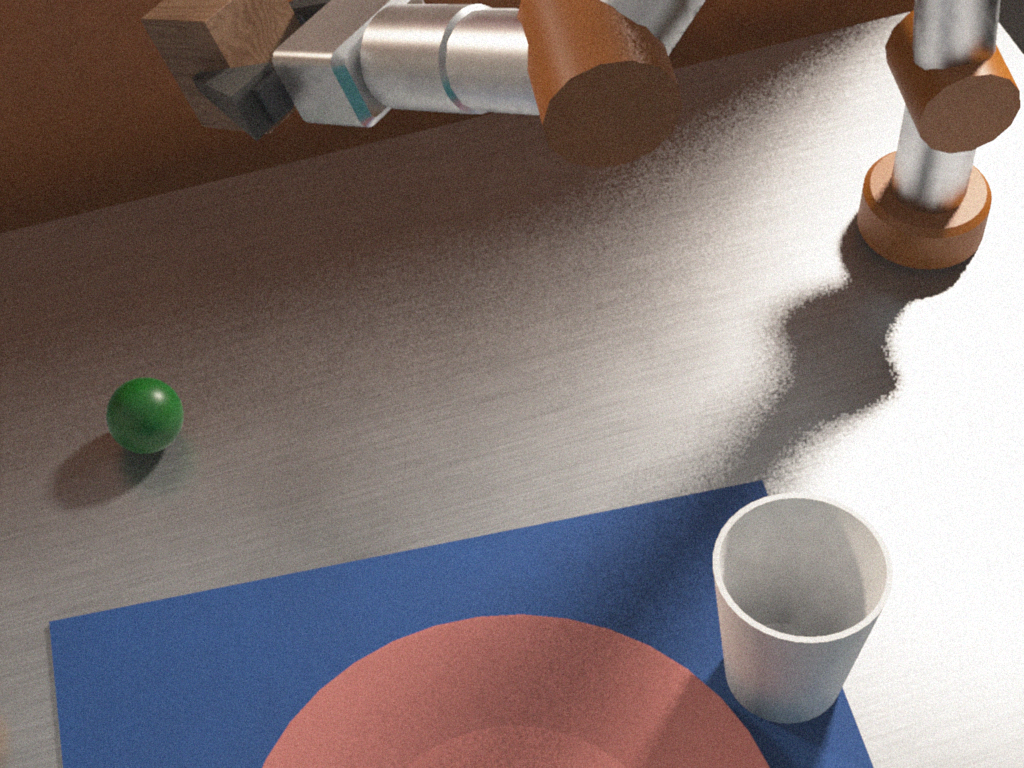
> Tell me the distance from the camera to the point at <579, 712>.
98.4 cm.
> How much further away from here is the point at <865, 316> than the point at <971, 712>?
16.9 cm.
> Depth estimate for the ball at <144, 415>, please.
107.3 cm.
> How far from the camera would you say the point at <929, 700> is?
99.6 cm.
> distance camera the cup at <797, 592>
100.1 cm.
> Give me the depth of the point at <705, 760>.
95.9 cm.
